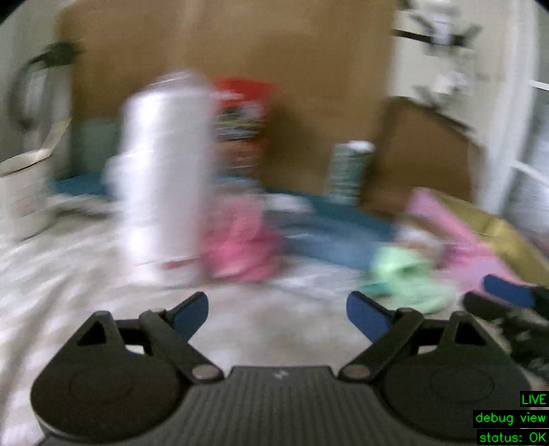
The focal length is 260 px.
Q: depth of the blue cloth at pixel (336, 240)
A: I'd say 25.2 centimeters.
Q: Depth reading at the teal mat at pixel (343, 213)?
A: Its depth is about 43.6 centimeters.
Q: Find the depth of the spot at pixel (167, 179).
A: 15.9 centimeters or so.
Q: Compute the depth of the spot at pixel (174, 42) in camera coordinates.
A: Roughly 34.8 centimeters.
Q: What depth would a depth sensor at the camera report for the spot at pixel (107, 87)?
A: It's about 36.4 centimeters away.
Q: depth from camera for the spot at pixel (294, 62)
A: 40.0 centimeters.
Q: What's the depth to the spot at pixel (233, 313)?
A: Roughly 18.9 centimeters.
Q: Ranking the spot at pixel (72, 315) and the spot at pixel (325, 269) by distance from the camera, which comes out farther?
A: The spot at pixel (325, 269) is deeper.
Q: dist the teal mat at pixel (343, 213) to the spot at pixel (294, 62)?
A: Looks like 29.9 centimeters.
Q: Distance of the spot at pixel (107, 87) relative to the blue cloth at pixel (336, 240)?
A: Approximately 52.1 centimeters.
